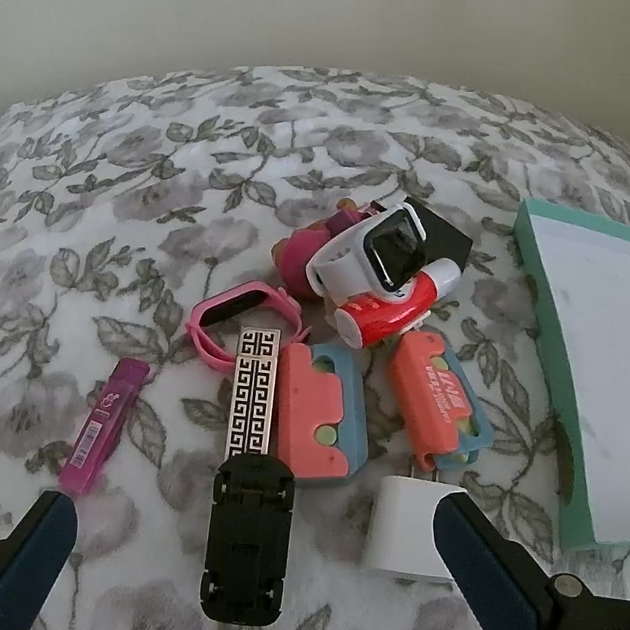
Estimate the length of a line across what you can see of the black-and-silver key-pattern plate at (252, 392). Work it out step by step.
Actual size ~ 2.0 cm
Edges: (232, 392), (274, 396)
Size in pixels = sqrt((274 - 232)**2 + (396 - 392)**2) = 42 px
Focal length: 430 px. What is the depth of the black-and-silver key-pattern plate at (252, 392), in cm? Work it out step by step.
Depth = focal length * actual size / size in pixels = 430 * 2.0 / 42 = 20.5 cm
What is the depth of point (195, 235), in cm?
28.5
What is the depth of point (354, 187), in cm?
29.4
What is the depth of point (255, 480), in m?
0.175
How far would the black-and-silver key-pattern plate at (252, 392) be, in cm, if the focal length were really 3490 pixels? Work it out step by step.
Depth = focal length * actual size / size in pixels = 3490 * 2.0 / 42 = 166.2 cm
